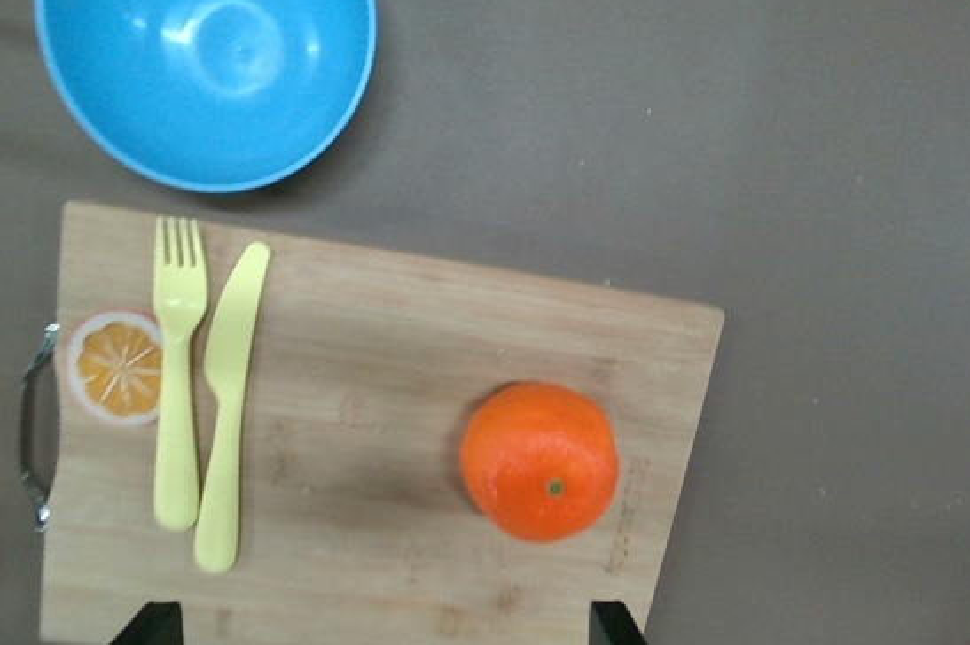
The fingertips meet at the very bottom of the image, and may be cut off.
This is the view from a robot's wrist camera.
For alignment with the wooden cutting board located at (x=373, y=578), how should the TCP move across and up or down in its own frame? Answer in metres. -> Left: 0.022 m, then down: 0.076 m
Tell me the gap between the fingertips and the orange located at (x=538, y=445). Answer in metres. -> 0.151 m
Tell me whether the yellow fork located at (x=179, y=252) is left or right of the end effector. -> Left
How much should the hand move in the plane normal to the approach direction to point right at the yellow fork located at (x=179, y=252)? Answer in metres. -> Left: 0.112 m, then up: 0.098 m
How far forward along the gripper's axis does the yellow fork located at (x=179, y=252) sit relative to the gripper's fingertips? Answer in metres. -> 0.177 m
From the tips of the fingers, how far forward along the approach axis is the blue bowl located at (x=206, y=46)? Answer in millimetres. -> 170 mm
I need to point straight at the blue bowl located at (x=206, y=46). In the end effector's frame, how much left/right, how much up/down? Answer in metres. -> Left: 0.094 m, then up: 0.192 m
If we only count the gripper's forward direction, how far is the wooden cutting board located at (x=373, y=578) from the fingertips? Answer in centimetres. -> 20.2 cm
